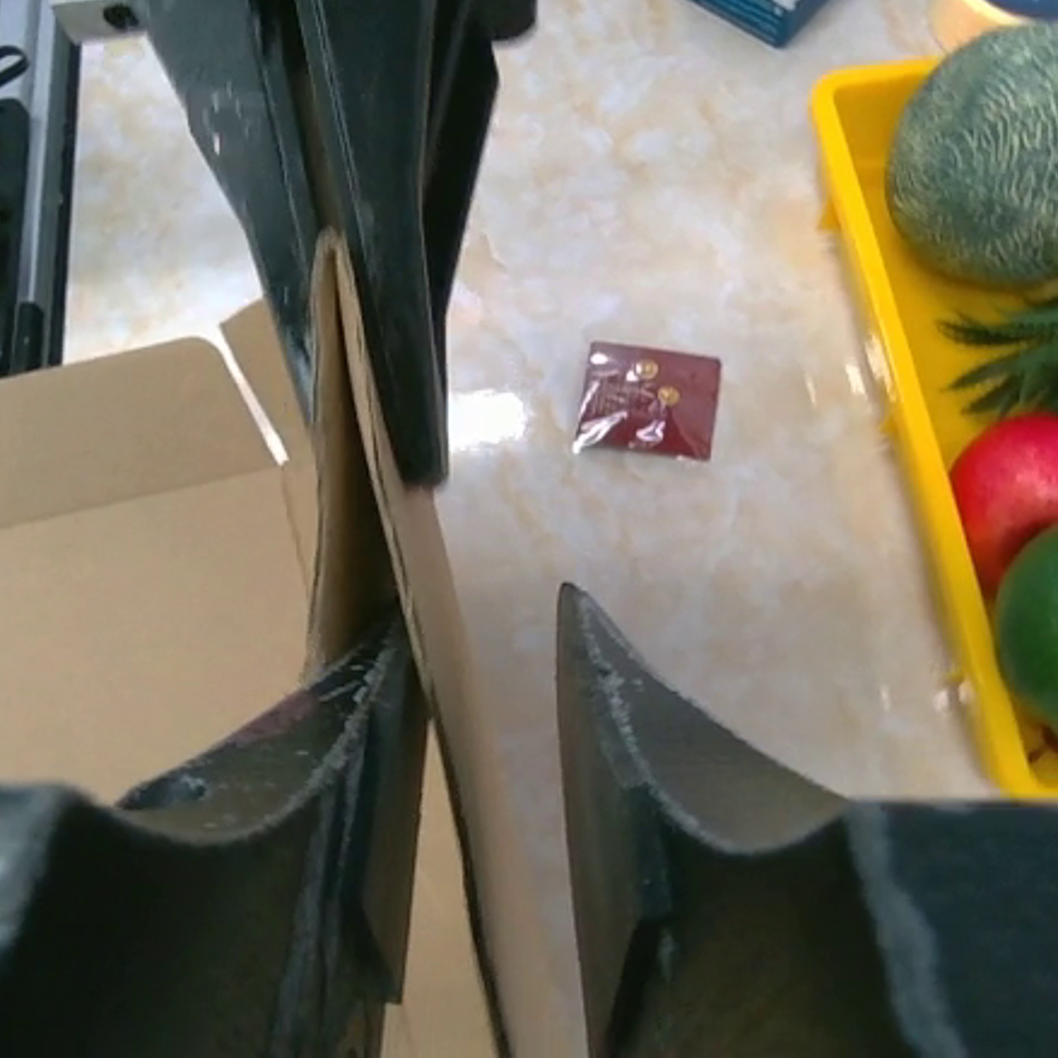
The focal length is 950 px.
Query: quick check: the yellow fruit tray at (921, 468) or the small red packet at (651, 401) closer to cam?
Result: the yellow fruit tray
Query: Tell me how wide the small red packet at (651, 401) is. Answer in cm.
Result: about 7.2 cm
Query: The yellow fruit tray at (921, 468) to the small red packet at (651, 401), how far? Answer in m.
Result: about 0.141 m
